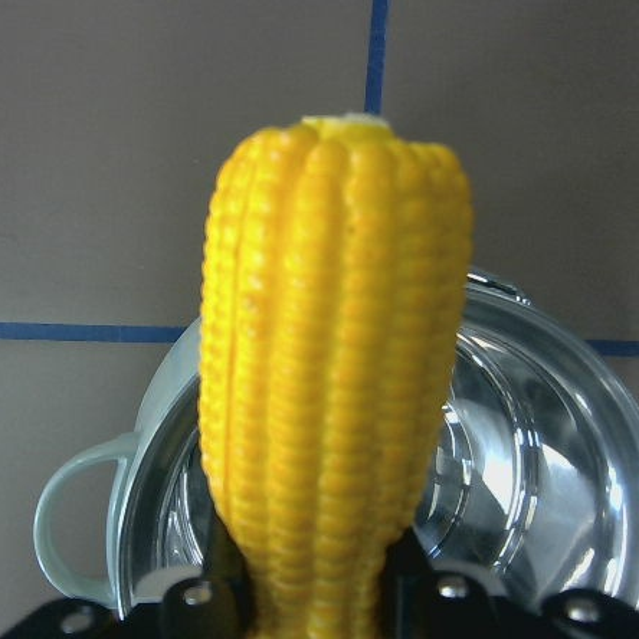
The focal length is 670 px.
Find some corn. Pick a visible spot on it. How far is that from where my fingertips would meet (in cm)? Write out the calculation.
Where the fingertips would meet: at (302, 534), depth ≈ 16.0 cm
Corn: at (338, 225), depth ≈ 10.6 cm
Forward = object depth − fingertip depth = 10.6 − 16.0 = -5.4 cm
Right of the fingertips ≈ 0.2 cm
Down from the fingertips ≈ -6.9 cm
Total distance = √(forward² + right² + down²) = √((-5.4)² + 0.2² + (-6.9)²) = 8.8 cm
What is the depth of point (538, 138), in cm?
40.5
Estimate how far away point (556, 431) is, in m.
0.324
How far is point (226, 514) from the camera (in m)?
0.130
